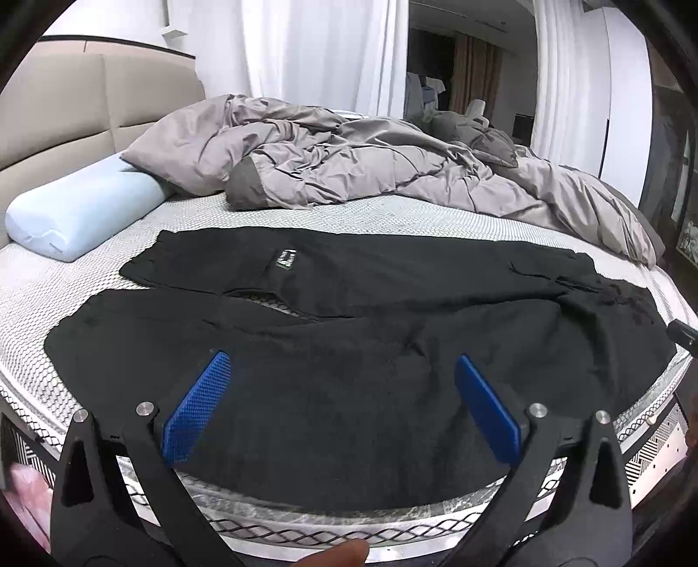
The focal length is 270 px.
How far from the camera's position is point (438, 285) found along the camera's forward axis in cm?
36.7

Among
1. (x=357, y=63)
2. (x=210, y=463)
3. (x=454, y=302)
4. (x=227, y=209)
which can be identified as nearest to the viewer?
(x=210, y=463)

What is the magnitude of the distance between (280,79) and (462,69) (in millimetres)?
3681

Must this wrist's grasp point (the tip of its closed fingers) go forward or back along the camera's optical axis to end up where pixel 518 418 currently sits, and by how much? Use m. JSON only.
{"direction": "back", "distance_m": 0.068}

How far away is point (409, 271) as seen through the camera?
405 mm

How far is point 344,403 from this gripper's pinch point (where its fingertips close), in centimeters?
12.4

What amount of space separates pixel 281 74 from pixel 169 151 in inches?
59.01

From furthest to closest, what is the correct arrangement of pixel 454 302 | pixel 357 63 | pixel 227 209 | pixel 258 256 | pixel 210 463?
pixel 357 63
pixel 227 209
pixel 258 256
pixel 454 302
pixel 210 463

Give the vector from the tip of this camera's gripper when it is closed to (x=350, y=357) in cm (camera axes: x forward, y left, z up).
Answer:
(13.7, -1.0, -4.8)

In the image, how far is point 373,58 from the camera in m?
1.45

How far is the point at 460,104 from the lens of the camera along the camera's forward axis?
3563mm

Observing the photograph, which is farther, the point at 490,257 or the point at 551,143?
the point at 551,143

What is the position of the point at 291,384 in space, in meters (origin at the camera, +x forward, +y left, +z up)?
(0.239, 0.047, -0.103)

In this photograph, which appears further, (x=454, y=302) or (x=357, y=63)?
(x=357, y=63)

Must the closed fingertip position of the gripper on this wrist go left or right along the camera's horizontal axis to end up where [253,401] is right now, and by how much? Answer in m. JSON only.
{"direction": "left", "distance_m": 0.080}

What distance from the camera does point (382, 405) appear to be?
8.81 inches

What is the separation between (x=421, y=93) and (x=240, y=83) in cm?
299.7

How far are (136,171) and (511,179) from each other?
1.27 meters

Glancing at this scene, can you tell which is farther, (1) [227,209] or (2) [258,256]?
(1) [227,209]

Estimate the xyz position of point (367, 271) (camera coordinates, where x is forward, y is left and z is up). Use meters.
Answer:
(0.411, -0.040, 0.007)

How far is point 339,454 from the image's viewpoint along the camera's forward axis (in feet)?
0.60

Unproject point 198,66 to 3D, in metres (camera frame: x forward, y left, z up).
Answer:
(1.521, 1.211, 1.794)

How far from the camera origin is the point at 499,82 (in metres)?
3.17

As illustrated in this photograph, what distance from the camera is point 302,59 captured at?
5.084ft

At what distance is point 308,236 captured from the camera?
0.52 meters

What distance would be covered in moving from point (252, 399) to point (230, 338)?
88mm

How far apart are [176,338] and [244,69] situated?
2209mm
